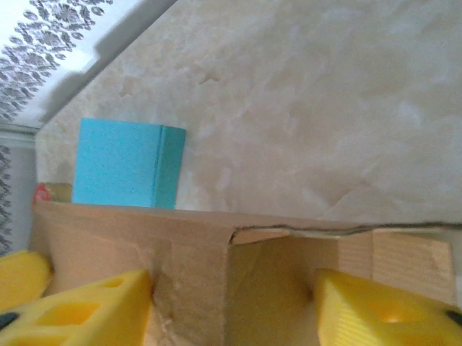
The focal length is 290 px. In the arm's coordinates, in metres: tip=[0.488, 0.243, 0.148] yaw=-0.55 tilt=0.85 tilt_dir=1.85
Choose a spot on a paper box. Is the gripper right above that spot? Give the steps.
Paper box: at (195, 246)
Spot straight below the gripper: (233, 283)
Gap right in the image ≈ 0.001 m
Gap up in the image ≈ 0.015 m
Image right, in the arm's axes = (cos(yaw), sin(yaw)) = (cos(-0.55), sin(-0.55)) = (0.853, -0.523)
Image up, in the arm's axes = (-sin(yaw), cos(yaw)) = (0.523, 0.853)
Move = gap right × image right + gap up × image up = 0.001 × (0.853, -0.523) + 0.015 × (0.523, 0.853) = (0.009, 0.012) m
New position = tip + move = (0.488, 0.243) + (0.009, 0.012) = (0.497, 0.255) m
Distance to move = √(0.009² + 0.012²) = 0.015 m
Lined up (within 0.02 m)? 0.015 < 0.02, so yes
